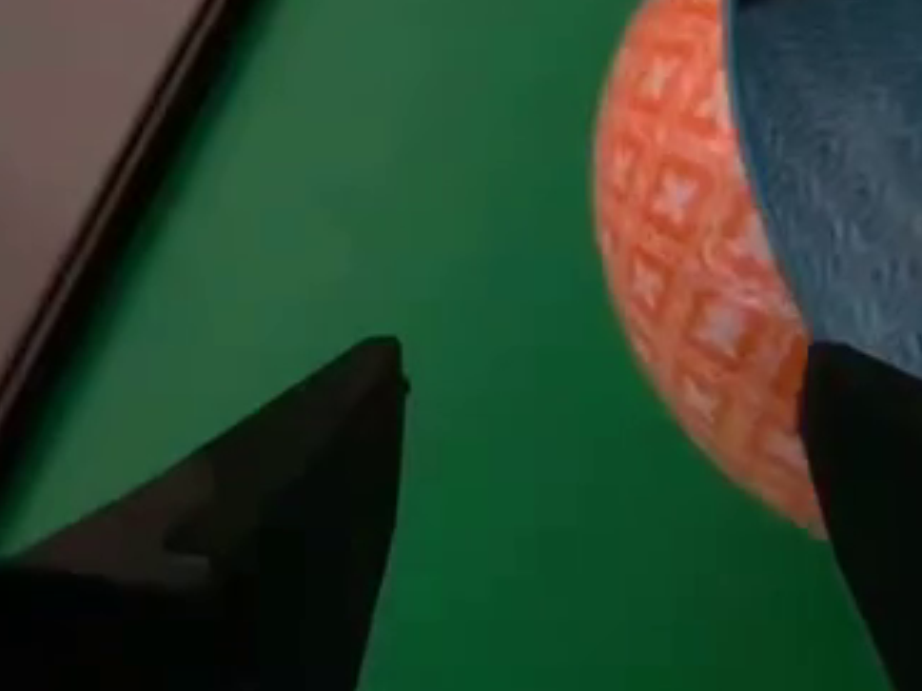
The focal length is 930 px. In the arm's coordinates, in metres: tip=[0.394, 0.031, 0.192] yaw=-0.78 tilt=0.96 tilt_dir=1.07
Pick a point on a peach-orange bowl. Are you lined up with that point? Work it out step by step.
Peach-orange bowl: pixel (692, 264)
Going straight down, the gripper lands at: (823, 625)
Offset right in the image ≈ 0.007 m (measured parallel to the ground, though from here the point appears left of the landing spot)
Offset up in the image ≈ 0.021 m
Image right, in the arm's axes = (cos(yaw), sin(yaw)) = (cos(-0.78), sin(-0.78)) = (0.711, -0.703)
Image up, in the arm's axes = (-sin(yaw), cos(yaw)) = (0.703, 0.711)
Move = offset right × image right + offset up × image up = 0.007 × (0.711, -0.703) + 0.021 × (0.703, 0.711) = (0.020, 0.010) m
Target = tip + move = (0.394, 0.031) + (0.020, 0.010) = (0.414, 0.041) m
Length of the move = √(0.020² + 0.010²) = 0.022 m
Lined up (within 0.02 m)? 0.022 ≥ 0.02, so no
